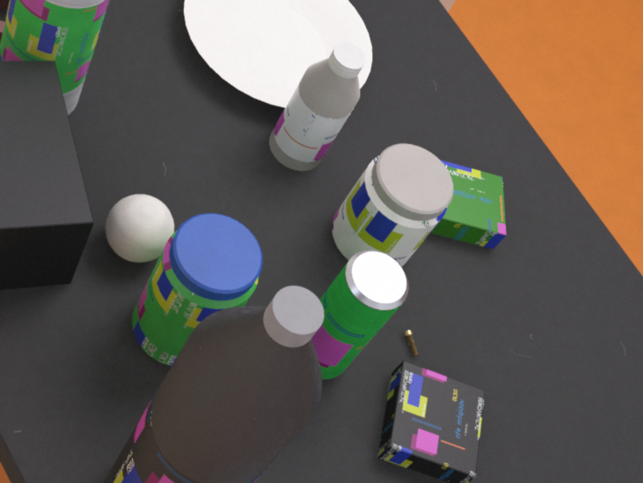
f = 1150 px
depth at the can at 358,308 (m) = 0.883
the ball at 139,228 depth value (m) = 0.932
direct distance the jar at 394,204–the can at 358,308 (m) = 0.131
